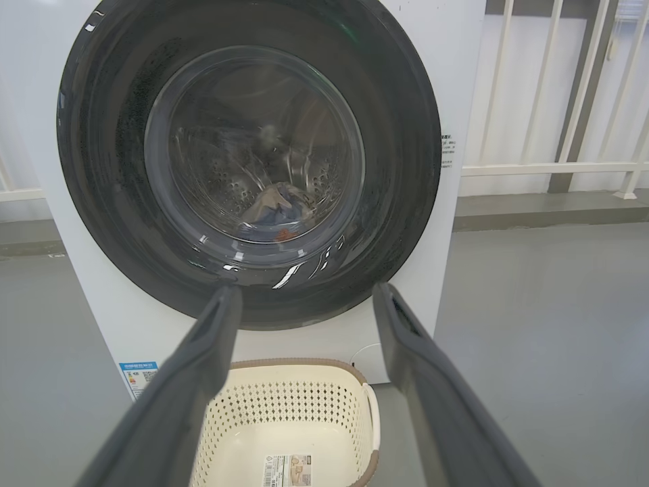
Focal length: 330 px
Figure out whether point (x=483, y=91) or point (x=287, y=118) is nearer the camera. point (x=287, y=118)
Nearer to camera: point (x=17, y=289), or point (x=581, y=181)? point (x=17, y=289)
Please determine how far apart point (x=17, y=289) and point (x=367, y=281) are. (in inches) 46.0 in
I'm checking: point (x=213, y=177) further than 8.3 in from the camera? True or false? true
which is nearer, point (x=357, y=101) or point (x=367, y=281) point (x=357, y=101)
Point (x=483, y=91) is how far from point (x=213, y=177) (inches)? 46.6 in
